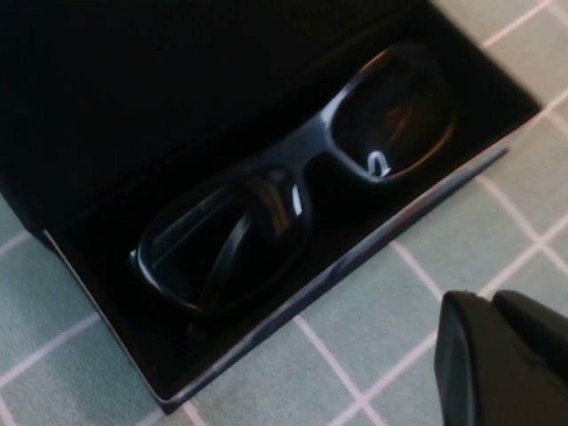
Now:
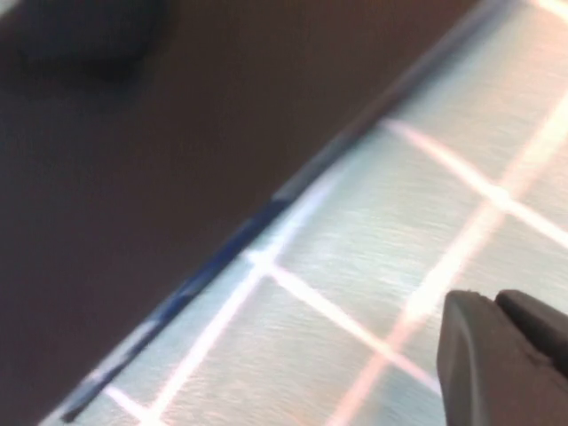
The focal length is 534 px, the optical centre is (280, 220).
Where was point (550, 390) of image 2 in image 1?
on the gripper
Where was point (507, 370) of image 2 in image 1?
on the gripper
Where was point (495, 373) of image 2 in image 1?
on the gripper
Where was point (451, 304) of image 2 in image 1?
on the gripper
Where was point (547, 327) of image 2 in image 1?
on the gripper
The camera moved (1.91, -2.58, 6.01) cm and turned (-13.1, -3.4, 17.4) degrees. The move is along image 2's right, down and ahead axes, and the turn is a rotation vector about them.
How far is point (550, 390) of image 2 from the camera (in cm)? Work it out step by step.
Same point in image 1: it moves with the camera, so can't triangulate
Depth by eye ≈ 7.4 cm
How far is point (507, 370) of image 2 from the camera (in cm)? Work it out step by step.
Same point in image 1: it moves with the camera, so can't triangulate
Depth by eye ≈ 8.0 cm
